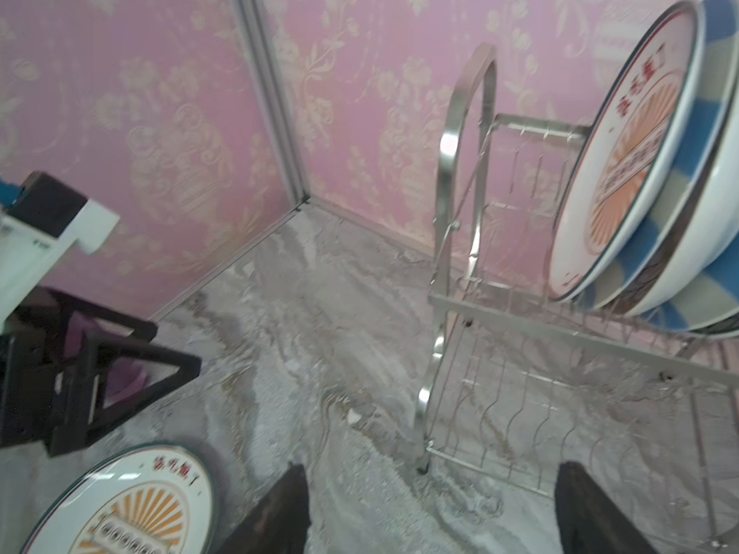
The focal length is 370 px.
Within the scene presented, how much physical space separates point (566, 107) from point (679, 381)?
1.361ft

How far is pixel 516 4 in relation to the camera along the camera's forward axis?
40.8cm

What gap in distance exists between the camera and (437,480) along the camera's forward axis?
0.463 metres

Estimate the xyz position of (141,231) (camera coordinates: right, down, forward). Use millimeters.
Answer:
(-374, -73, 698)

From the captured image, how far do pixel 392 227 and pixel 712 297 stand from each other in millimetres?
637

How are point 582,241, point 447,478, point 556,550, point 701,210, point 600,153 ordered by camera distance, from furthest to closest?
point 447,478 → point 600,153 → point 582,241 → point 701,210 → point 556,550

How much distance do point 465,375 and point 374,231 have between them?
357mm

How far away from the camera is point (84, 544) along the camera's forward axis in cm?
48.1

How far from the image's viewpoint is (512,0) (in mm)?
409

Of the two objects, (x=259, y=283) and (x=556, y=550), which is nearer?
(x=556, y=550)

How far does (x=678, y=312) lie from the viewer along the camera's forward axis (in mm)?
210

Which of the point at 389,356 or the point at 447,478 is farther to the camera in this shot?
the point at 389,356

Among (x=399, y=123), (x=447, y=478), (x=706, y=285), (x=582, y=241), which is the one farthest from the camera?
(x=399, y=123)

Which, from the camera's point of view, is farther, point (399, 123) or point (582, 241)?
point (399, 123)

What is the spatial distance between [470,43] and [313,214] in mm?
478

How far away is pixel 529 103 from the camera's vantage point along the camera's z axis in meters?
0.463

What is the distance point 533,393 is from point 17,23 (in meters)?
0.774

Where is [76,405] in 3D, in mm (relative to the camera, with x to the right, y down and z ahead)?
(-166, 70, 248)

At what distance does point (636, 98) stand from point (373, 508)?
18.82 inches

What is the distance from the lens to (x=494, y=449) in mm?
476

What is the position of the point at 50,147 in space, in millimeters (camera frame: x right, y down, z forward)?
(-412, -162, 567)

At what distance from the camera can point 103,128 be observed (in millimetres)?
602

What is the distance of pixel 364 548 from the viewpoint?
1.418ft
